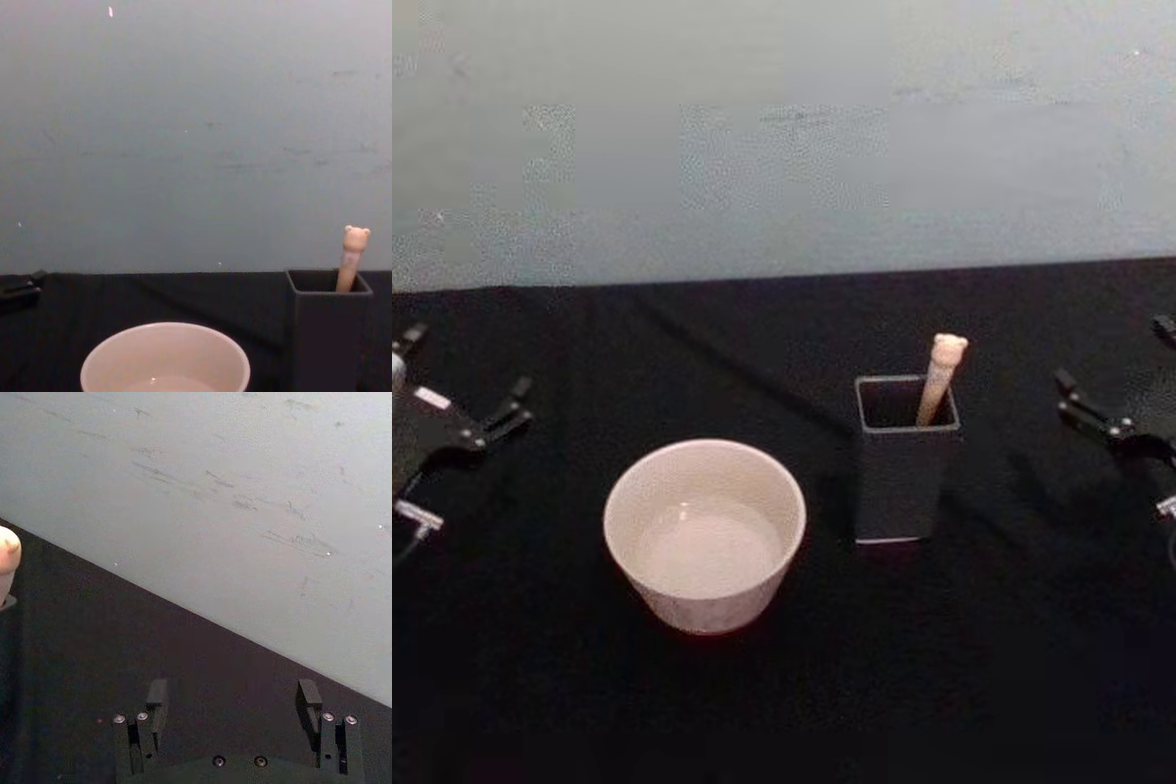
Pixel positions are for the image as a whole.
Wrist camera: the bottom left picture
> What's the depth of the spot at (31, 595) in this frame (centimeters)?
approximately 39 cm
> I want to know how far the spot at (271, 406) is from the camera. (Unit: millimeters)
approximately 340 mm
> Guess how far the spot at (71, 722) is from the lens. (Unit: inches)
approximately 11 in
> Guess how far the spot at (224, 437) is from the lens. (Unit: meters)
approximately 0.37 m
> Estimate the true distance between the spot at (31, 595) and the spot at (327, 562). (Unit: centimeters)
approximately 36 cm
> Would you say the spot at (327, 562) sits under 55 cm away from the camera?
yes
